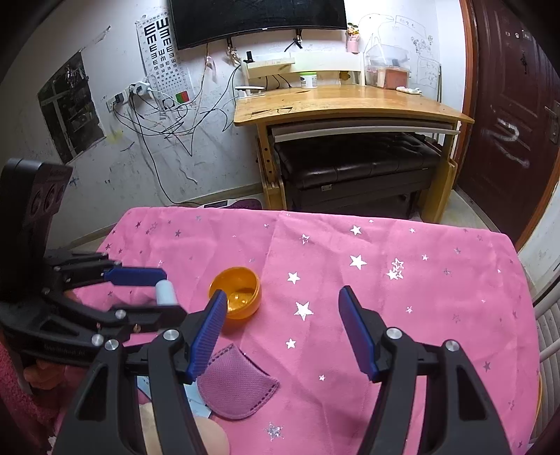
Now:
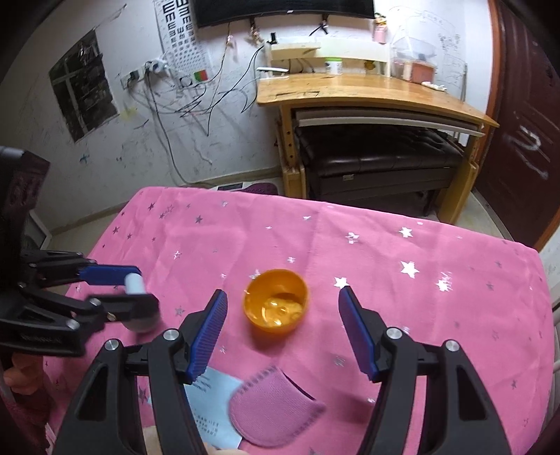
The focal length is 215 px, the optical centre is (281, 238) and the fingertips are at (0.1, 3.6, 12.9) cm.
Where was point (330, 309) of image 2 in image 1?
[284, 300]
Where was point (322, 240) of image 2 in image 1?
[278, 243]
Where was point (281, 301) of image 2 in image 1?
[242, 294]
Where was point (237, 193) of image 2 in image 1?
[210, 209]
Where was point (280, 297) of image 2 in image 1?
[242, 291]
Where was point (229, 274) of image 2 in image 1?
[202, 275]
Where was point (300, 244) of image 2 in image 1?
[259, 248]
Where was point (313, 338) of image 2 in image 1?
[269, 324]
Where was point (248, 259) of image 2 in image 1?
[217, 262]
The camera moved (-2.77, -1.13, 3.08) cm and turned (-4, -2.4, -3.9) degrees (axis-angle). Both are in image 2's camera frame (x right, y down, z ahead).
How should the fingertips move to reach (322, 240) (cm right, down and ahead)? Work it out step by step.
Same point in image 1: (278, 243)
Lens distortion: small
Corrected for the turn = (278, 243) rotated by (4, 2.4, 3.9) degrees = (287, 228)
Shift in x = 287 - 322 = -35 px
Pixels from centre = 287 - 281 = 6 px
Depth = (focal length * move right - pixels from centre * move ahead) / shift = (215 * (-2.77) - 6 * 3.08) / (-35) = (-595.55 - 18.48) / (-35) = -614.03 / (-35) = 17.5 cm
Right of the camera = (x - centre x) * depth / focal length = (322 - 281) * 17.5 / 215 = 3.3 cm
Down from the camera = (y - centre y) * depth / focal length = (240 - 238) * 17.5 / 215 = 0.2 cm
From the fingertips = (right, down, depth) - fingertips = (3.3, 0.2, 17.5) - (0.1, 3.6, 12.9) = (3.2, -3.4, 4.6) cm
Is that point where the fingertips would close? no
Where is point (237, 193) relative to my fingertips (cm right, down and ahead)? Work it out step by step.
Same point in image 1: (210, 209)
Lens distortion: too large to triangulate
Depth by eye ≈ 22.8 cm
Right of the camera ≈ -4.8 cm
Down from the camera ≈ -4.9 cm
From the fingertips = (right, down, depth) - fingertips = (-4.8, -4.9, 22.8) - (0.1, 3.6, 12.9) = (-4.9, -8.5, 9.9) cm
Is that point where the fingertips would close? no
